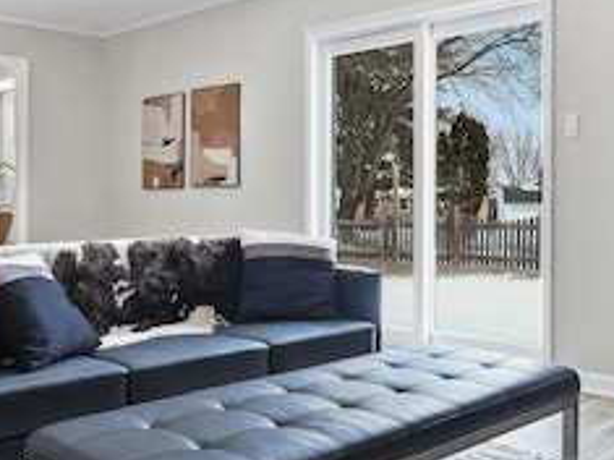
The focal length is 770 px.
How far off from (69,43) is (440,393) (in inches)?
242

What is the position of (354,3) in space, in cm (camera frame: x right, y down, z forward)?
(33, -150, 503)

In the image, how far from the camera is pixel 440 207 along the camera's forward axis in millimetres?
4715

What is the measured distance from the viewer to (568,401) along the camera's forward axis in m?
2.40

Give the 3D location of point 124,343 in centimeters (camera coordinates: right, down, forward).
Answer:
(-68, 43, 305)

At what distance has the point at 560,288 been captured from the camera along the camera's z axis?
391 cm

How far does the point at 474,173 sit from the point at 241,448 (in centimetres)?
312

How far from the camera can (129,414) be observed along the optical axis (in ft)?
6.64

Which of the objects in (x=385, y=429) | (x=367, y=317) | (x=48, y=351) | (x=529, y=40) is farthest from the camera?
(x=529, y=40)

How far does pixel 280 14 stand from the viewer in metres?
5.62

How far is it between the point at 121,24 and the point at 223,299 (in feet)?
14.2

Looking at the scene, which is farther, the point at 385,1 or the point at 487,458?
the point at 385,1

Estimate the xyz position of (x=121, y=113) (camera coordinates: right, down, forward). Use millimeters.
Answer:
(-1669, -1087, 7298)

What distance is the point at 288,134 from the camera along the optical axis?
558 cm

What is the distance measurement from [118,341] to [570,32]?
2.63m

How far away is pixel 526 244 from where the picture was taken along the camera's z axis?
13.8 ft

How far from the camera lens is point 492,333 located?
4.49 m

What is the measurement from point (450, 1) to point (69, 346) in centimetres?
292

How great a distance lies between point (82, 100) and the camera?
7.40 metres

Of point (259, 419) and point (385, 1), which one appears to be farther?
point (385, 1)

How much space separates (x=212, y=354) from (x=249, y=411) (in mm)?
855

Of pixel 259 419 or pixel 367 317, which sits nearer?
pixel 259 419

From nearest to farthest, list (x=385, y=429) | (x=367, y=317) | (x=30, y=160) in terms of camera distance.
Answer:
(x=385, y=429), (x=367, y=317), (x=30, y=160)
